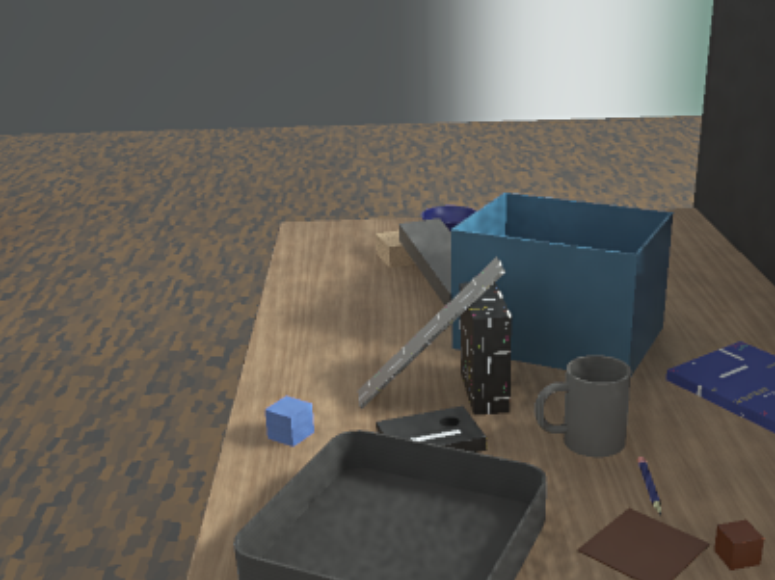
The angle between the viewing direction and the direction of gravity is 68 degrees.
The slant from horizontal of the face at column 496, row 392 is 90 degrees.
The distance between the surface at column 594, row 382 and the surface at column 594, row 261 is 21 centimetres.
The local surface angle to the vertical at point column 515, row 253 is 0 degrees.
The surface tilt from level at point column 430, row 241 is 10 degrees.
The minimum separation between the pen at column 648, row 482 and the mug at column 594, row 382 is 3 centimetres.
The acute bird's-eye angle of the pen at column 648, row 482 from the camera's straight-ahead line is 4 degrees.
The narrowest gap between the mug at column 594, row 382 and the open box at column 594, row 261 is 12 centimetres.
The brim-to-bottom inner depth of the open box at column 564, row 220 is 16 centimetres.
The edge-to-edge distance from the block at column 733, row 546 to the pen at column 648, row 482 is 6 centimetres.
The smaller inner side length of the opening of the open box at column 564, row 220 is 17 centimetres.
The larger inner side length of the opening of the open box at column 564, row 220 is 24 centimetres.
